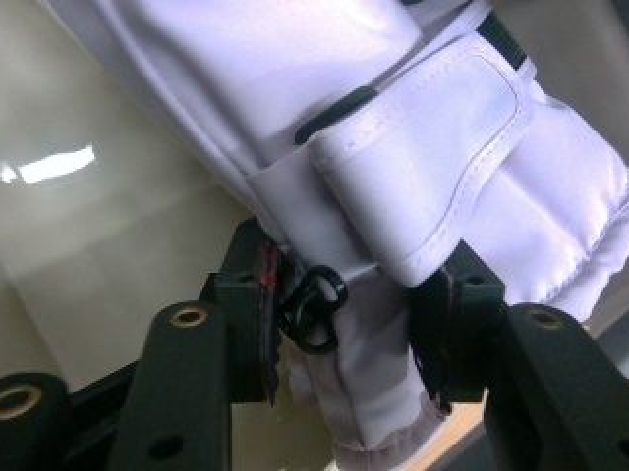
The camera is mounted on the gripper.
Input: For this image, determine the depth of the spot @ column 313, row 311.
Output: 8.7 centimetres
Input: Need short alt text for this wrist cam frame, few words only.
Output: Black gripper holding a shiny white glove-like item
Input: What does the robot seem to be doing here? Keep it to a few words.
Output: Gripping a white padded glove
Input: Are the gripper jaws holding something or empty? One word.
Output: Holding
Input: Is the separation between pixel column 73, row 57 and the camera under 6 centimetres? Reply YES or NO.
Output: NO
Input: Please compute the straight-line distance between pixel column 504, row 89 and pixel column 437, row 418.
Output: 7.2 centimetres
